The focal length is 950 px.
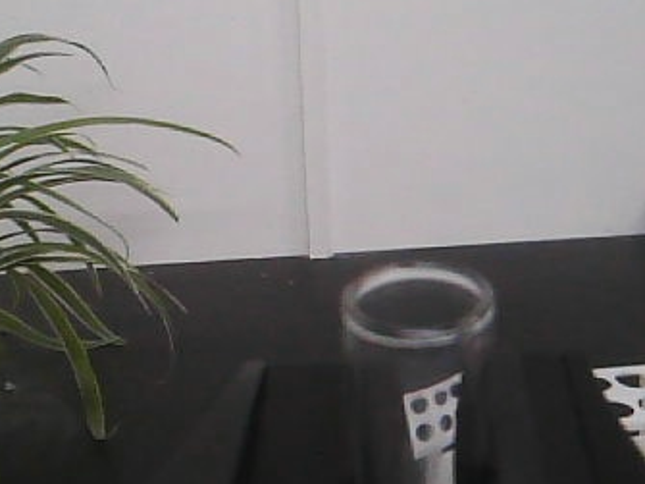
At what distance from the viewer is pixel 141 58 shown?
103.7 cm

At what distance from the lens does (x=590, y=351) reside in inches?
33.88

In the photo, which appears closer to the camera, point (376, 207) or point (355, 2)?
point (355, 2)

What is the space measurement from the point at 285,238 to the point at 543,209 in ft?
1.025

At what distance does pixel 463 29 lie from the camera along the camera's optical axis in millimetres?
1053

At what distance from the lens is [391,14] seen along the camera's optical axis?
104.1 centimetres

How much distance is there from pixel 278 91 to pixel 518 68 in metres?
0.277

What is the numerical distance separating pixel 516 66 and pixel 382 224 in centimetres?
24.3

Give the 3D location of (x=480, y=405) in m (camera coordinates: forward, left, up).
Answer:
(0.104, -0.017, -0.018)

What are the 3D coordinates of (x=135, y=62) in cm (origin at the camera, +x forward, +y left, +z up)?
(103.8, 19.9, 19.3)

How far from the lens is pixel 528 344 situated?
0.879 metres

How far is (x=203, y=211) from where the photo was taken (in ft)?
3.610

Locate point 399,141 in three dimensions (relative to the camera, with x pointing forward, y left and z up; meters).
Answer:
(1.092, -0.089, 0.116)

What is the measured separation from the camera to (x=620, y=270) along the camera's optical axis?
40.92 inches

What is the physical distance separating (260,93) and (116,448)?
0.453 m

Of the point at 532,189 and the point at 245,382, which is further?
the point at 532,189

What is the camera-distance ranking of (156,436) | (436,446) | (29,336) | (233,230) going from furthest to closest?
(233,230) → (29,336) → (156,436) → (436,446)

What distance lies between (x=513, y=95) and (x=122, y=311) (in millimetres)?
493

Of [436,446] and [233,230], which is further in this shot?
[233,230]

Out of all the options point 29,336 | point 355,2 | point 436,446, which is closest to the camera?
point 436,446

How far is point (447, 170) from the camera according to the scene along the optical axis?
110.8cm

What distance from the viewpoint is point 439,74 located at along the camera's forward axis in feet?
3.505
